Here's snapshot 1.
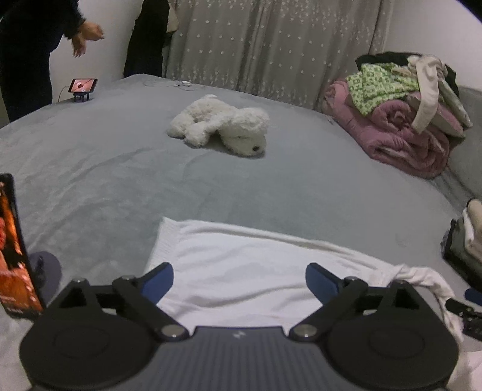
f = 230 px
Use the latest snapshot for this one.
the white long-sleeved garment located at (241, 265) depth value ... 0.27 m.
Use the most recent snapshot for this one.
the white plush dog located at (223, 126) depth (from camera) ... 0.52 m.
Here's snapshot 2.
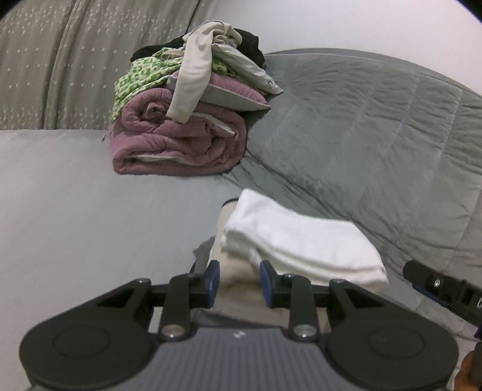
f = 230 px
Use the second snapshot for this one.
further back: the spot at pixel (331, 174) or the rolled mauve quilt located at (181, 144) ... The rolled mauve quilt located at (181, 144).
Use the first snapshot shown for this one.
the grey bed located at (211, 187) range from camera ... 0.41 m.
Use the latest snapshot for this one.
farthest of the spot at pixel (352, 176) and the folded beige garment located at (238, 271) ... The spot at pixel (352, 176).
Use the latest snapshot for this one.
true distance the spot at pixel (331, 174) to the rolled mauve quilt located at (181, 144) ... 0.52 m.
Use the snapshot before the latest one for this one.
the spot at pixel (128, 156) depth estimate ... 0.44 m.
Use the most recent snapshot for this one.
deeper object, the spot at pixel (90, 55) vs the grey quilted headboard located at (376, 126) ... The spot at pixel (90, 55).
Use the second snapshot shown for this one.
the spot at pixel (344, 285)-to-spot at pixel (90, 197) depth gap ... 0.42 m.
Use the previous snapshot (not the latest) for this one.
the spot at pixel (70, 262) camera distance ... 0.23 m.
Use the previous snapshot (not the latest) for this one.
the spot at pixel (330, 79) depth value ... 1.94 m.
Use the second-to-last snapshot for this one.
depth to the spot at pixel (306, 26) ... 1.62 m.
